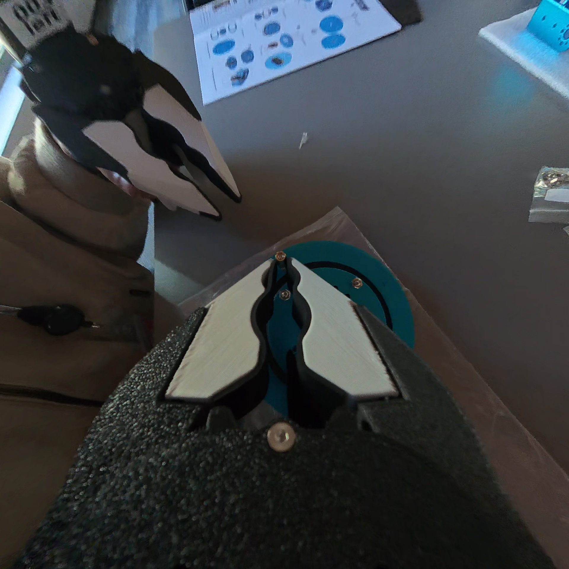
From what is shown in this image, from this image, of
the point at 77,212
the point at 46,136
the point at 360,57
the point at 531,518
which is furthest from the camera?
the point at 360,57

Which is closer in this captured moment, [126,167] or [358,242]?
[126,167]

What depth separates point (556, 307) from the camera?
164 mm

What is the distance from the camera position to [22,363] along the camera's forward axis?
18.7 cm

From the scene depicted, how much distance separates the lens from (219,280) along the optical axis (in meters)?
0.228

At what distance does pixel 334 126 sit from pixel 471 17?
233mm

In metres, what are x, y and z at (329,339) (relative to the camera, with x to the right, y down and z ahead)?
(0.015, 0.018, 0.080)

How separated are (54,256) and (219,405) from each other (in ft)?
0.912

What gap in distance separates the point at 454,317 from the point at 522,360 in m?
0.044

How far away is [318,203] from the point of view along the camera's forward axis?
0.786ft

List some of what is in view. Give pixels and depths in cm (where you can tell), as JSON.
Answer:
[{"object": "printed sheet", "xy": [289, 43], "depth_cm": 35.5}, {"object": "brass standoff", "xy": [280, 256]}, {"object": "disc", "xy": [391, 295], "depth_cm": 15.9}]

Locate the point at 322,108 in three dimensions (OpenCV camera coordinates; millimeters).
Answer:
(47, -215, 292)

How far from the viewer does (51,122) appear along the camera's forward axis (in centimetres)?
15.6

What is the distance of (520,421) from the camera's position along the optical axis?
14.5 centimetres

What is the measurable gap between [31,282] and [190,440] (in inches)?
10.37

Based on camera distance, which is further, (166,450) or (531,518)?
(531,518)

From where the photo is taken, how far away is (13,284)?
7.91 inches

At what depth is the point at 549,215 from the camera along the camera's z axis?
0.613 feet
